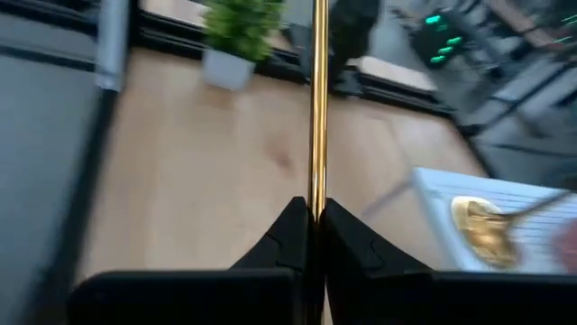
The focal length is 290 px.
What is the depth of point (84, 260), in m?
0.257
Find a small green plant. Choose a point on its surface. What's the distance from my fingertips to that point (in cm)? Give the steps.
Where the fingertips would meet: pixel (315, 210), depth ≈ 10.9 cm
Small green plant: pixel (241, 21), depth ≈ 38.4 cm
Ahead = object depth - fingertip depth = 38.4 - 10.9 = 27.5 cm
Right of the fingertips ≈ -7.1 cm
Down from the fingertips ≈ -20.3 cm
Straight-line distance = √(ahead² + right² + down²) = √(27.5² + (-7.1)² + (-20.3)²) = 34.9 cm
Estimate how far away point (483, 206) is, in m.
0.265
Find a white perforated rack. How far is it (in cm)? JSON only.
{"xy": [439, 185], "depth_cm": 26.7}
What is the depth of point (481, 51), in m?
3.193
